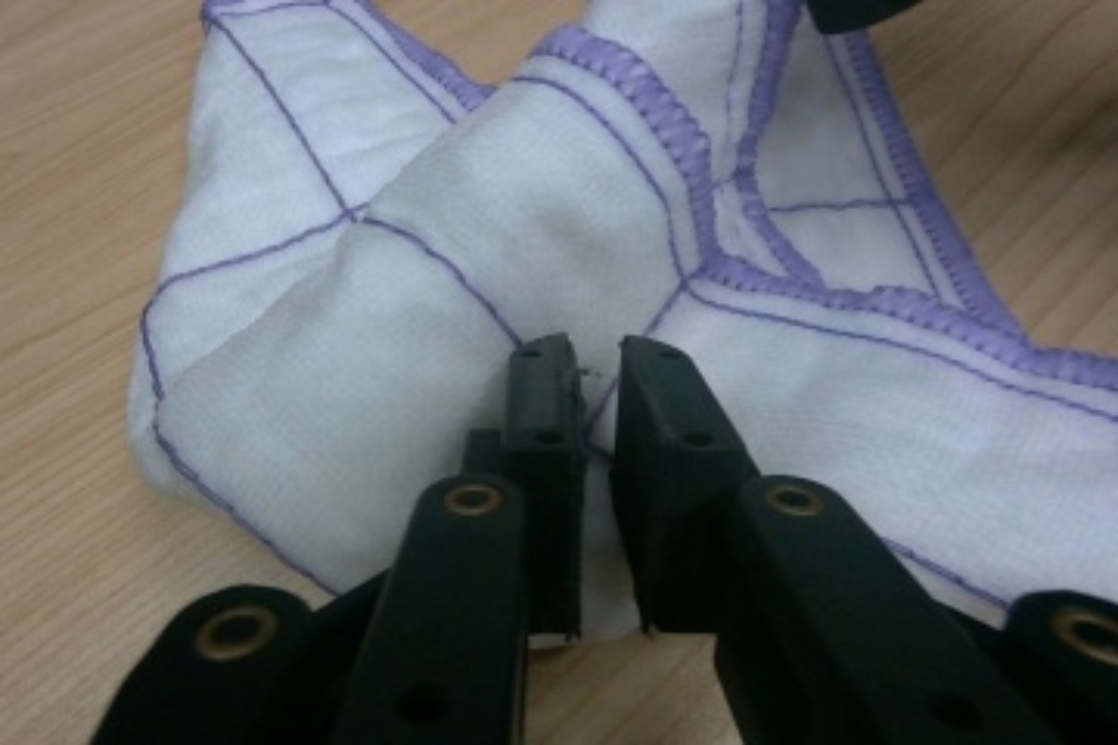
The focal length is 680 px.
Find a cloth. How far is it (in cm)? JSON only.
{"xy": [675, 194], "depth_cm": 10.2}
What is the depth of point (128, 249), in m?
0.158
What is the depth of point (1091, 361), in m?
0.119
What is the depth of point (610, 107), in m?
0.096
